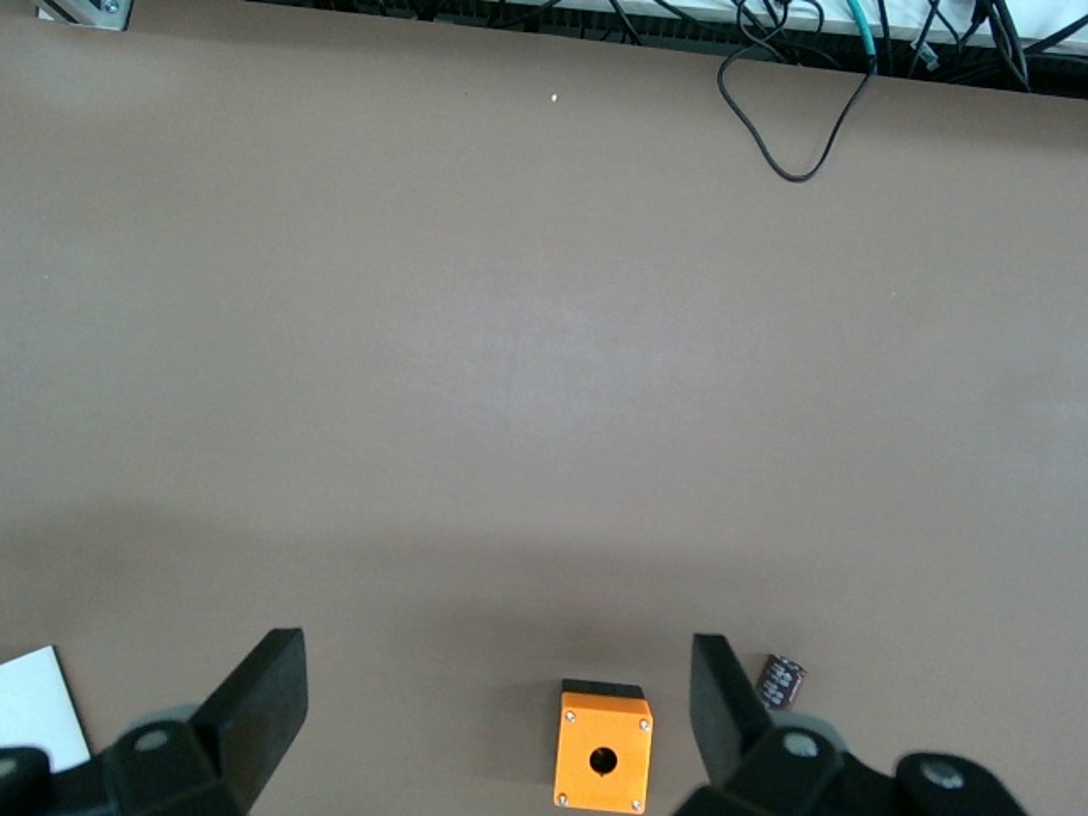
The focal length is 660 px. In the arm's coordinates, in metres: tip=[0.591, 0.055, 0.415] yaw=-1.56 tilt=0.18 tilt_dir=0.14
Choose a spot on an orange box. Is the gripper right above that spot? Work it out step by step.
Orange box: at (606, 748)
Spot straight below the gripper: (543, 508)
Gap right in the picture ~ 0.049 m
Gap up in the picture ~ -0.189 m
Picture right, in the arm's axes = (cos(yaw), sin(yaw)) = (cos(-1.56), sin(-1.56)) = (0.011, -1.000)
Picture up, in the arm's axes = (-sin(yaw), cos(yaw)) = (1.000, 0.011)
Move = gap right * picture right + gap up * picture up = 0.049 * (0.011, -1.000) + (-0.189) * (1.000, 0.011) = (-0.188, -0.051) m
Goal = tip + move = (0.591, 0.055) + (-0.188, -0.051) = (0.403, 0.004) m
Distance to move = sqrt((-0.188)**2 + (-0.051)**2) = 0.195 m
Lined up (within 0.02 m)? 0.195 >= 0.02, so no
